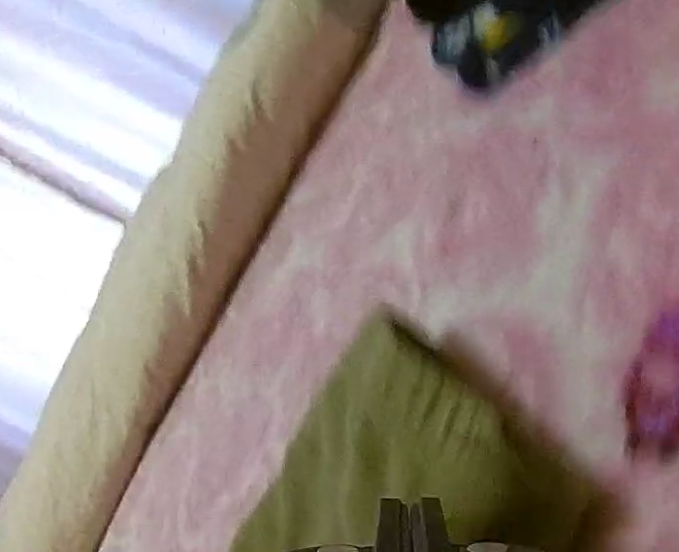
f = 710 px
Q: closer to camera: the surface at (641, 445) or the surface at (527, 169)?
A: the surface at (641, 445)
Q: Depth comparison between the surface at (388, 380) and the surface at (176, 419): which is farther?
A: the surface at (176, 419)
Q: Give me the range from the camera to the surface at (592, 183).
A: roughly 25.5 centimetres
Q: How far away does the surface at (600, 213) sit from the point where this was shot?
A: roughly 24.0 centimetres
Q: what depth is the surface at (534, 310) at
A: roughly 24.9 centimetres
